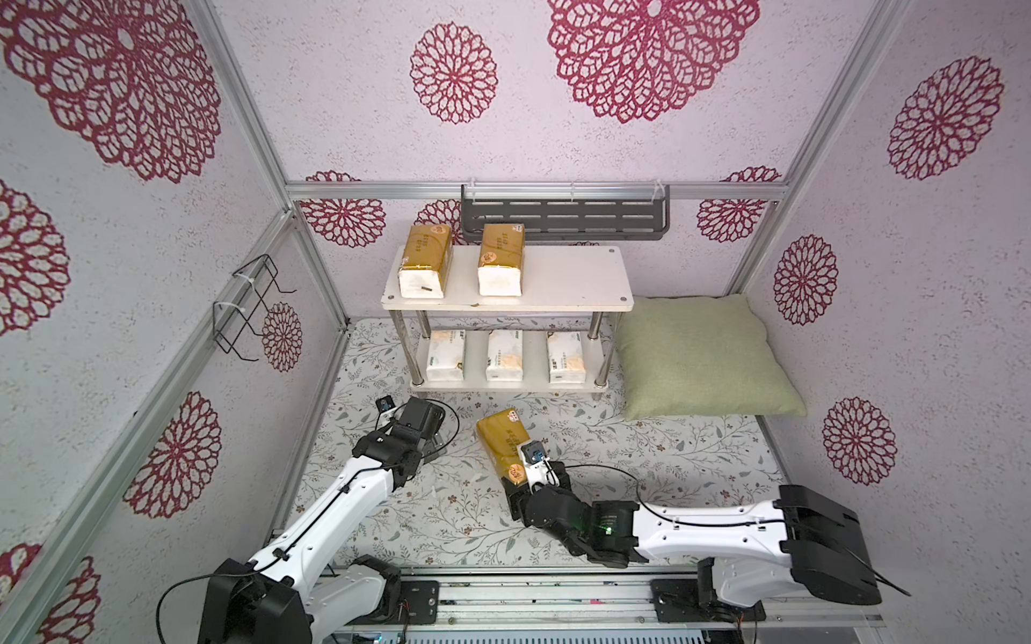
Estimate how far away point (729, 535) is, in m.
0.469
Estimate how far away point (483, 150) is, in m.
0.900
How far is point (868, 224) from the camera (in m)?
0.764
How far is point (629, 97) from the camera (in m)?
0.822
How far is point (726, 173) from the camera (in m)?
0.953
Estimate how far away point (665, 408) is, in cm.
93.9
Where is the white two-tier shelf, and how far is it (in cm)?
(549, 338), 103.9 cm
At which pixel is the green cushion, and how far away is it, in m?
(712, 356), 0.974 m
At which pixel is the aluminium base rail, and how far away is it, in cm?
(582, 595), 77.2 cm
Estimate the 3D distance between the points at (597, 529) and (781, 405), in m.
0.624
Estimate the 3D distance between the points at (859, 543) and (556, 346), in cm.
68.2
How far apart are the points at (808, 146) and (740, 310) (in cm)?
42.1
